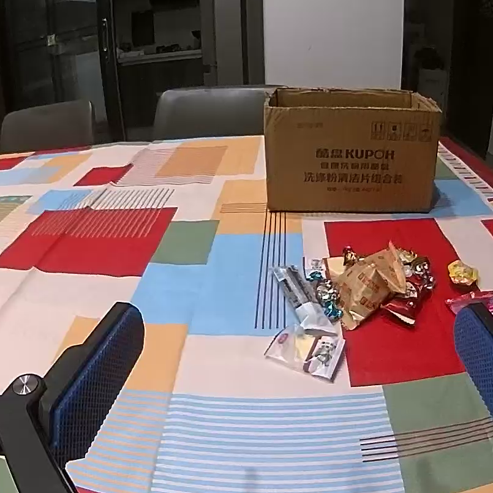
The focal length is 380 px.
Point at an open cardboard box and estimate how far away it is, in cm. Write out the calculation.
Position in the image: (353, 162)
Edge pixels: (265, 149), (437, 151)
Size in the image = √((437 − 265)² + (151 − 149)²) = 172 px
True size ≈ 23.0 cm
Depth = focal length × true size / size in the image = 380 × 23.0 / 172 = 50.8 cm
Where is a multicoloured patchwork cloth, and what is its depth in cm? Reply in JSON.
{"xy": [279, 444], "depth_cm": 22.4}
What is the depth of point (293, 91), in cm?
59.6
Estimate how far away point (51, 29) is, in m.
1.470
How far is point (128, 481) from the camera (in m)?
0.184
